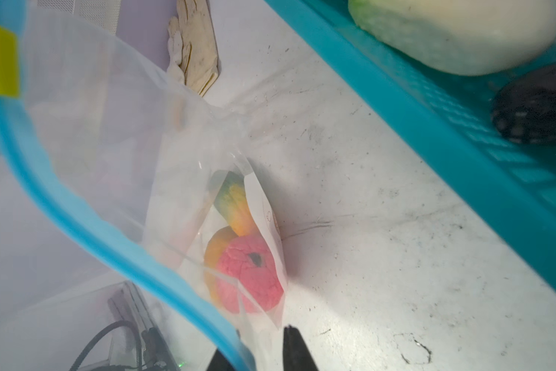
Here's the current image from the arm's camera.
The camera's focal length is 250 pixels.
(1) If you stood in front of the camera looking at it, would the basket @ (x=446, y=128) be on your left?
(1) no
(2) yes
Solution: (2)
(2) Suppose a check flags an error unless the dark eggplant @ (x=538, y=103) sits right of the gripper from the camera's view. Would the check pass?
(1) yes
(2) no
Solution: (1)
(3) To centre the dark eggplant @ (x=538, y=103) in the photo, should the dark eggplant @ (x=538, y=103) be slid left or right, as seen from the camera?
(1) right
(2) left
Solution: (2)
